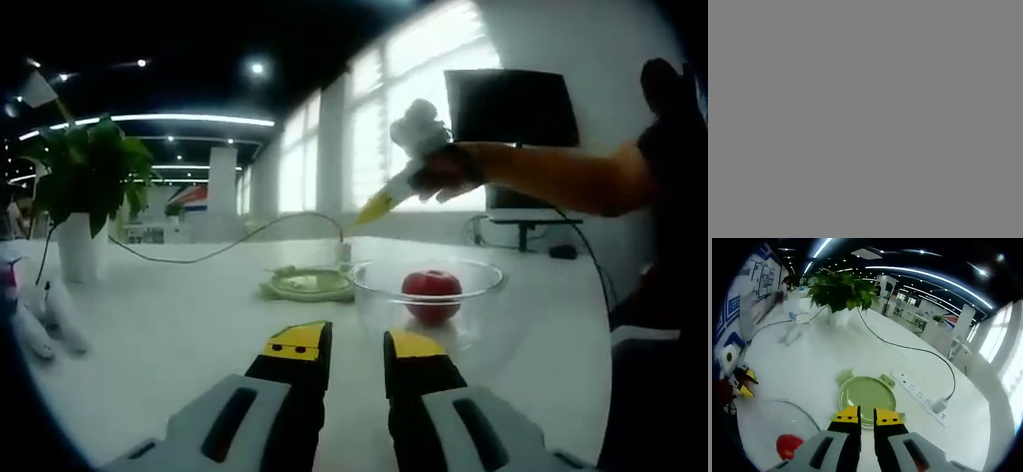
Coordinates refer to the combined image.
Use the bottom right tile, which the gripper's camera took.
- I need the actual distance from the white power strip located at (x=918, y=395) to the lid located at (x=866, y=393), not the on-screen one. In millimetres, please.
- approx. 180 mm
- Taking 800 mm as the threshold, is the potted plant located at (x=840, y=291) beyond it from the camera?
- no
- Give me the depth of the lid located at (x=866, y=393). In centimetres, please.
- approx. 27.0 cm
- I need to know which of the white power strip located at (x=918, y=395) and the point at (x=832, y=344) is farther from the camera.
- the point at (x=832, y=344)
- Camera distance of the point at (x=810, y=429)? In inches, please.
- approx. 5.9 in
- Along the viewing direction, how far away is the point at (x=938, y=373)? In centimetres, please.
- approx. 46.0 cm
